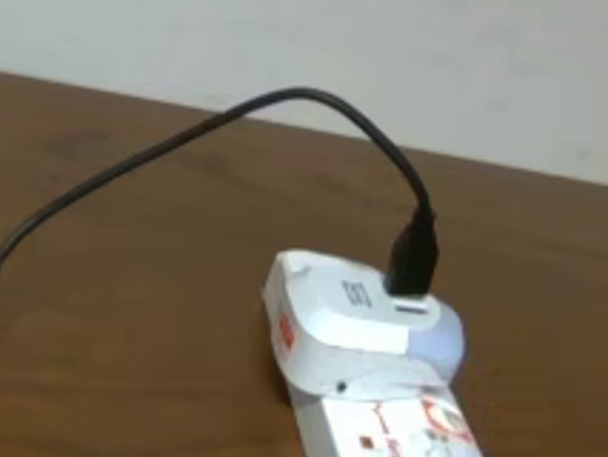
Input: Compare the depth of the spot at pixel (238,249) and the spot at pixel (298,75). Which is farther?
Output: the spot at pixel (298,75)
Input: The spot at pixel (198,92) nearer to the lens than the spot at pixel (7,272)?
Output: nope
Input: depth check: the spot at pixel (532,244) vs the spot at pixel (466,381), which is farther
Output: the spot at pixel (532,244)
Input: I'd like the distance from the camera to the spot at pixel (543,447). A rough figure will do.
Output: 16 inches
Input: Roughly how far is the spot at pixel (7,272) from the spot at pixel (238,249) in the actual scene? A rough figure will do.
Output: 5 inches
